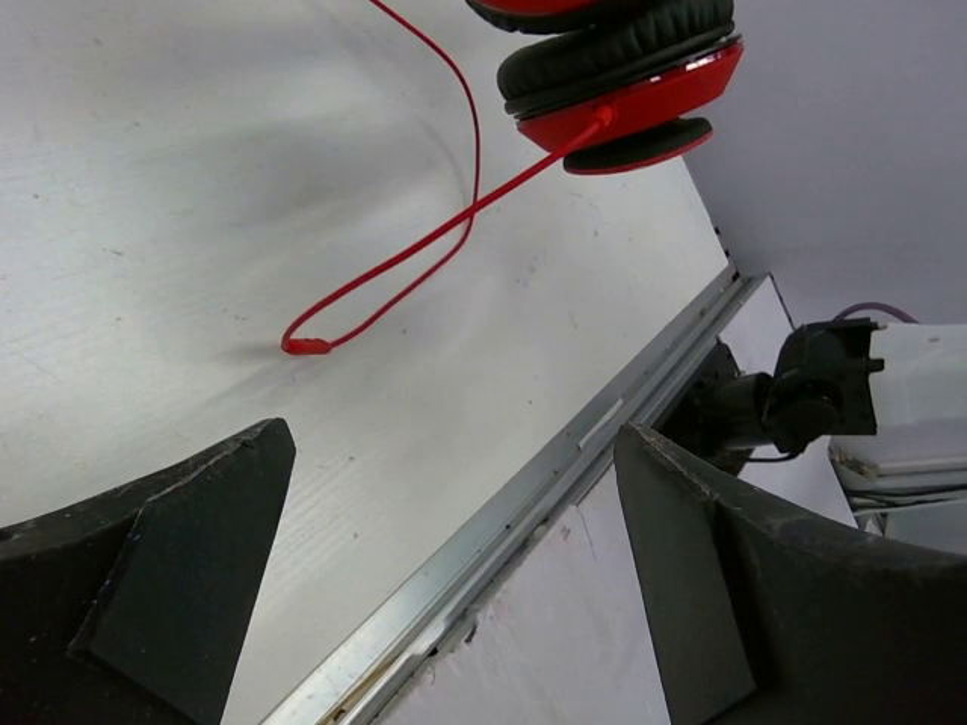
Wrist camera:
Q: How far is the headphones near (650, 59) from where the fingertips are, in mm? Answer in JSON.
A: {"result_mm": 132}
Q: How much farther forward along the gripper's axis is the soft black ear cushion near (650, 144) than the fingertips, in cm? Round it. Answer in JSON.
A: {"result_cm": 12}
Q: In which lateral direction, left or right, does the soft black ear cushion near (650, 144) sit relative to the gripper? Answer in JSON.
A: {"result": "right"}
